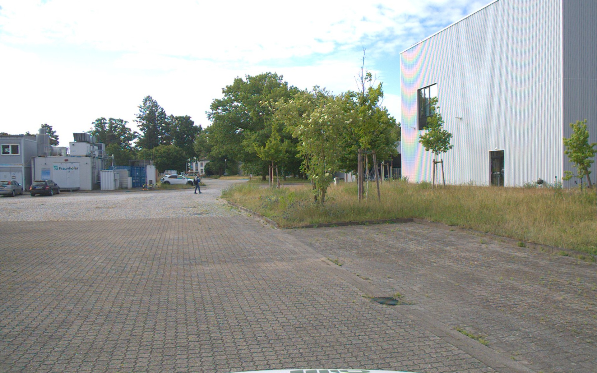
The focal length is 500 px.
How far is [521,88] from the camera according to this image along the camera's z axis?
37.4 m

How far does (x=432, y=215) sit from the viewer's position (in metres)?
15.0

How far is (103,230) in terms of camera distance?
49.7 ft

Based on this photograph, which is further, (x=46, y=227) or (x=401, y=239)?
(x=46, y=227)

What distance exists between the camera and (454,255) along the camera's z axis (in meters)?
9.76

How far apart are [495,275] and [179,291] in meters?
4.91

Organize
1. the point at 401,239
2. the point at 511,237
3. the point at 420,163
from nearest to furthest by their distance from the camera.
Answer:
the point at 511,237, the point at 401,239, the point at 420,163

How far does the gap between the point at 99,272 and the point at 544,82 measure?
34.4 metres

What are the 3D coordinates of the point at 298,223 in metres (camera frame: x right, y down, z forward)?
(-0.16, 1.14, 15.03)

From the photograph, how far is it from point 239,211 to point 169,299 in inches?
600

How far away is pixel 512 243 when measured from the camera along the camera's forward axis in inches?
428

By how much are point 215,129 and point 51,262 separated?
71.3 metres

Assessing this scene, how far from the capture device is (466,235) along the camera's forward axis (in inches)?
483

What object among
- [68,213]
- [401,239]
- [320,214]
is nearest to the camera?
[401,239]

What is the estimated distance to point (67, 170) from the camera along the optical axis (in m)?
54.0

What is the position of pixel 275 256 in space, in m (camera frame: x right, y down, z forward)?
(-0.57, 1.43, 10.34)

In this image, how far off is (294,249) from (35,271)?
16.6 feet

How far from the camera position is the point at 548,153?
34846 millimetres

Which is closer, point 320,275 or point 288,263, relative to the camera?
point 320,275

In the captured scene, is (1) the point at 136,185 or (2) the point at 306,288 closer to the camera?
(2) the point at 306,288

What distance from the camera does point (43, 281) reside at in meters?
7.94

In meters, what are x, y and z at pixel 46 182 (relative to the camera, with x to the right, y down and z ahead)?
(-23.82, -0.10, 46.57)

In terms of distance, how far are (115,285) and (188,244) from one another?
4.24 m
